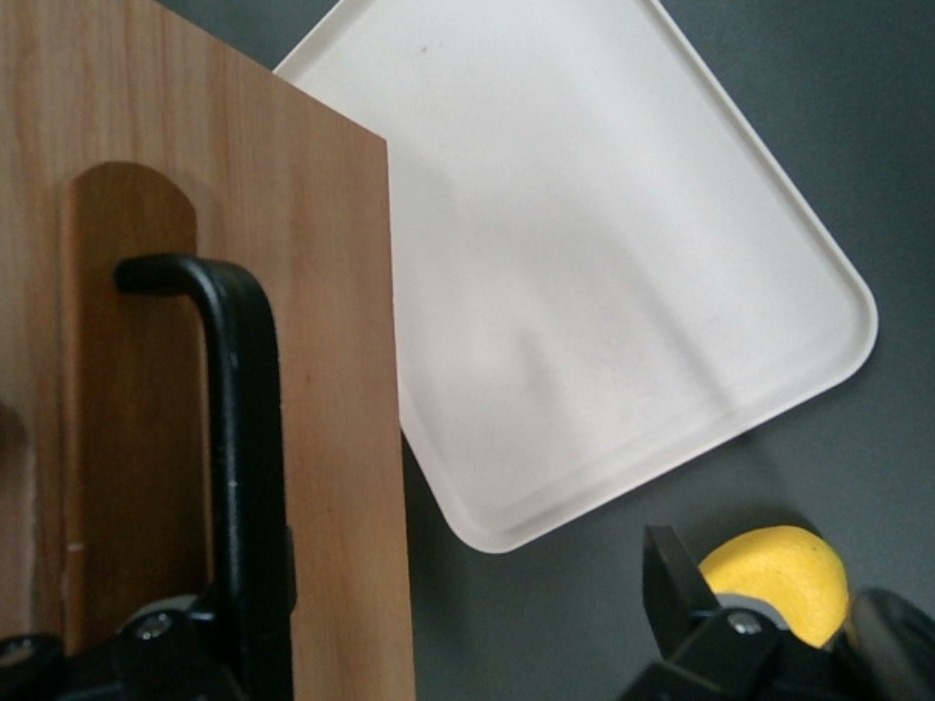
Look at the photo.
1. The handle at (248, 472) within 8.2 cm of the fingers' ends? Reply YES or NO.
YES
